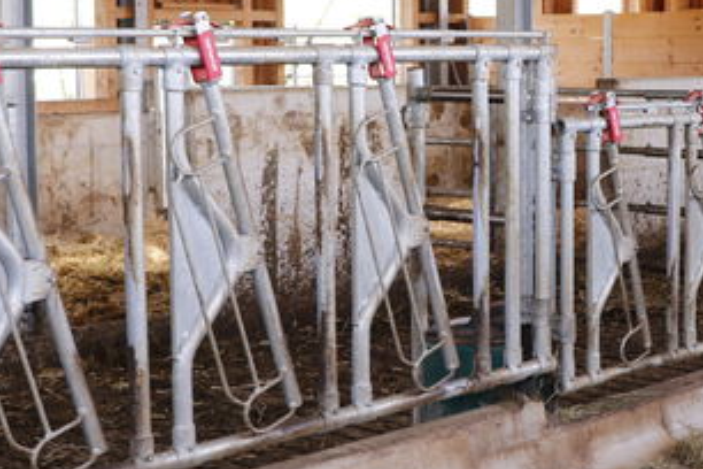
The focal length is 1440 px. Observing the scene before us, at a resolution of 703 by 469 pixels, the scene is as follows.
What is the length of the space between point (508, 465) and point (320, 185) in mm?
1264

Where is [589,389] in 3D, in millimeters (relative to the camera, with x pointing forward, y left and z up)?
(6427, -1064, -697)

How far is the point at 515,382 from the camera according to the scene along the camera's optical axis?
567 centimetres

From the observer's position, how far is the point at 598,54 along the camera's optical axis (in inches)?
682

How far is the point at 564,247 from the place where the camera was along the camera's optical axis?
5590mm

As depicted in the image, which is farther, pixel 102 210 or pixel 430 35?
pixel 102 210

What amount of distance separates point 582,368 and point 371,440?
2318mm

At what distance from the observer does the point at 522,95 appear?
5655mm

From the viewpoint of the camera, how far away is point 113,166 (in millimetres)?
11853

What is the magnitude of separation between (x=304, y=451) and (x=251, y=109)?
11.6 feet

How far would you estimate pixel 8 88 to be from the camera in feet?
26.7

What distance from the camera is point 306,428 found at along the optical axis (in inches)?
188

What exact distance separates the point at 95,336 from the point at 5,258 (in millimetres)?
3610

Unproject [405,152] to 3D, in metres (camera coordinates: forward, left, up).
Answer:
(5.14, -0.19, 0.29)

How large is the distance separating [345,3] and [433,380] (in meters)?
15.8

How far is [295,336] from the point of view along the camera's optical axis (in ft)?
26.6

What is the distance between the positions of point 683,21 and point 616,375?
34.9ft

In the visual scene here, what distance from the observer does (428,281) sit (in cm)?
528

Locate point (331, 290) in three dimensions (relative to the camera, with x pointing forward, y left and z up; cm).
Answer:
(502, 6, -19)
